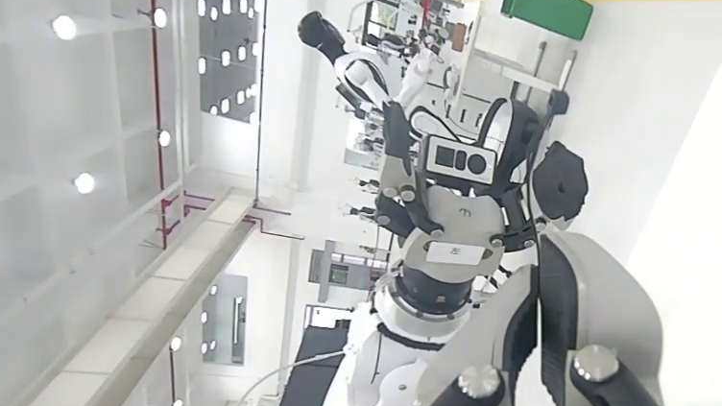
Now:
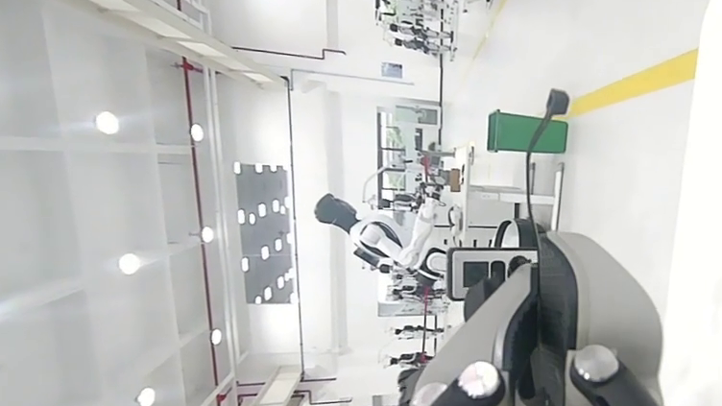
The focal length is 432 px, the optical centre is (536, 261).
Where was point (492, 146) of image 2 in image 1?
[507, 9]
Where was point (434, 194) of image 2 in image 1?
[433, 46]
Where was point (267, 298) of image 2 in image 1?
[224, 110]
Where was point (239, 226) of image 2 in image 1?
[198, 19]
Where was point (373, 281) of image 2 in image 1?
[344, 123]
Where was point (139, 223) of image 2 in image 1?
out of view
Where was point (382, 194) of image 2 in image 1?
[369, 27]
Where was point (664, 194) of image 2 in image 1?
[667, 115]
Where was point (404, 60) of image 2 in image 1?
out of view
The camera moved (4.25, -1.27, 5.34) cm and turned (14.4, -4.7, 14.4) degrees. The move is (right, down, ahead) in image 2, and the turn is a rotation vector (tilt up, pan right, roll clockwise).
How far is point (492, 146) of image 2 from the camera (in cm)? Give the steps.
Match in image 1: (507, 9)
Lens distortion: small
Without the rotation = (507, 9) rotated by (-14.4, 4.7, -14.4) degrees = (501, 147)
Parallax in x = 501 − 492 = 9 px, too small to triangulate
Depth by eye ≈ 254.4 cm
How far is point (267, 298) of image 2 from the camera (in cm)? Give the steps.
Match in image 1: (224, 110)
Lens distortion: small
Without the rotation = (224, 110) rotated by (-14.4, 4.7, -14.4) degrees = (271, 298)
Parallax in x = 271 − 267 = 4 px, too small to triangulate
Depth by eye ≈ 676.9 cm
